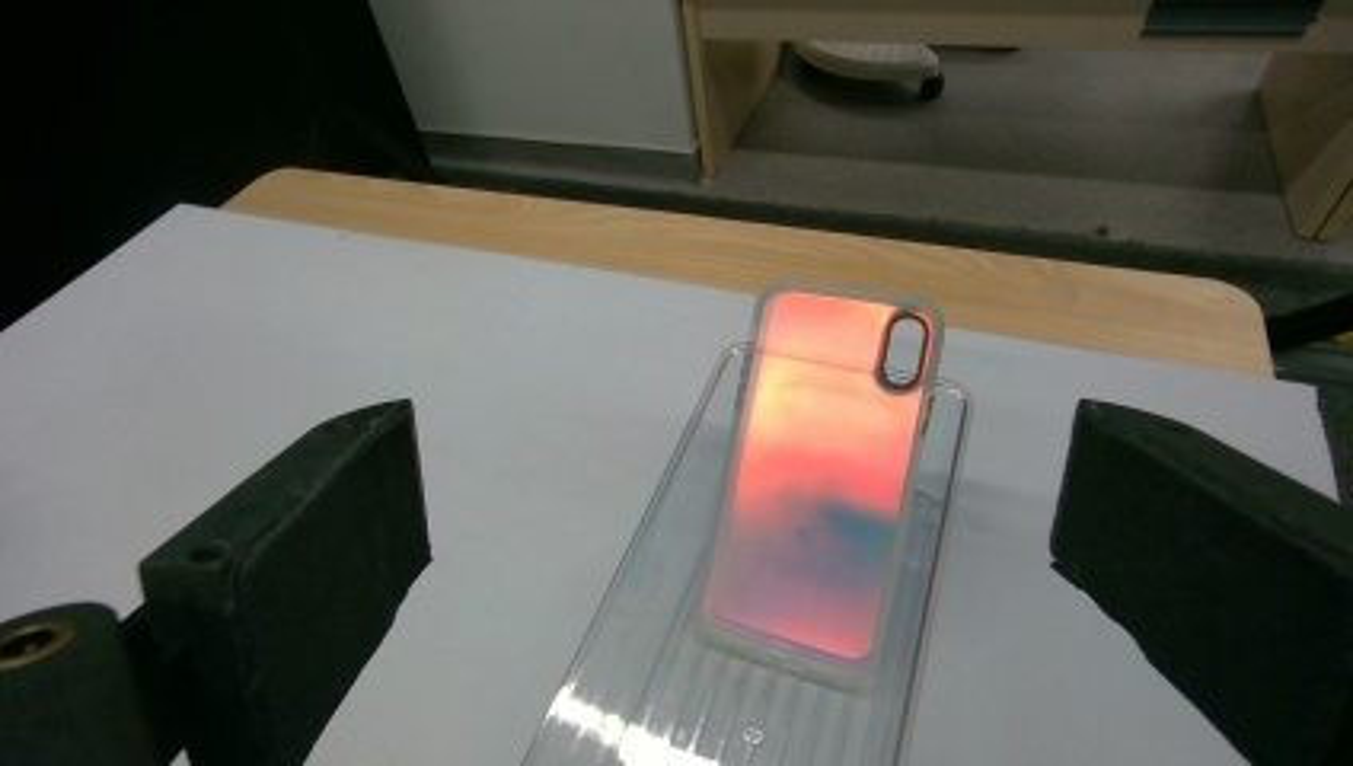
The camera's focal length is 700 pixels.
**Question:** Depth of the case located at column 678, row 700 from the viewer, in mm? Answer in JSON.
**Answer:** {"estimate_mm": 268}

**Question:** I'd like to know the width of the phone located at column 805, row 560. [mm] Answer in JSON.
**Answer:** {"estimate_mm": 67}

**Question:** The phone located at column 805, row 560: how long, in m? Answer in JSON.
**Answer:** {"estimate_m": 0.149}

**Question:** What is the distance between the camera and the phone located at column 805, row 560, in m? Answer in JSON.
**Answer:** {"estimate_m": 0.269}

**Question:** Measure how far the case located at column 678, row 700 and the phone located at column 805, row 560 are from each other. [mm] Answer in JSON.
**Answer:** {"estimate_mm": 74}

